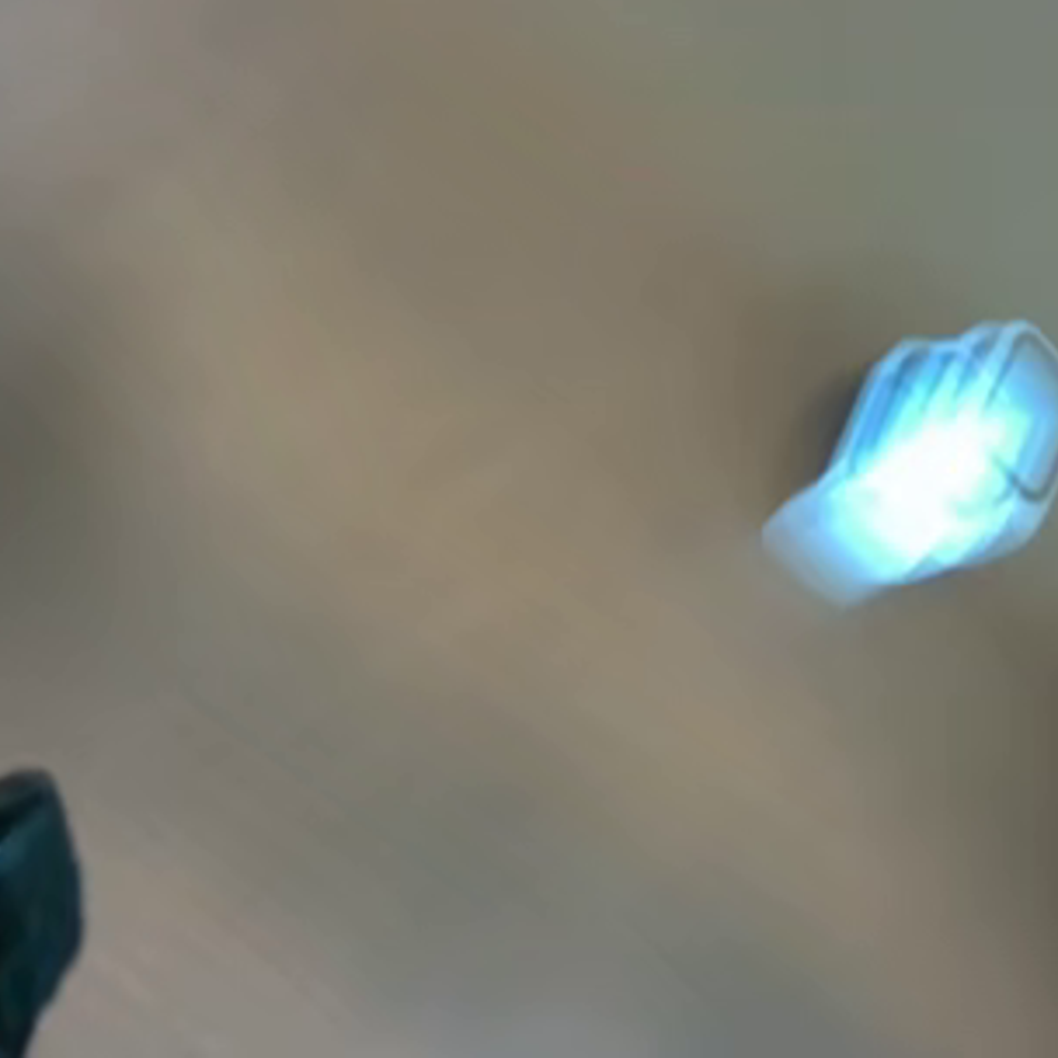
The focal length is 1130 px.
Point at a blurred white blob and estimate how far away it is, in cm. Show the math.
Location: (934, 461)
Edges: (851, 409), (1036, 533)
Size in pixels = √((1036 - 851)² + (533 - 409)²) = 223 px
Physical size ≈ 13.3 cm
Distance = focal length · physical size / size in pixels = 1130 · 13.3 / 223 = 67.4 cm
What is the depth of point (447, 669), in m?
0.41
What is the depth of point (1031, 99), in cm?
61.3
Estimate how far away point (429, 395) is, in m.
0.45
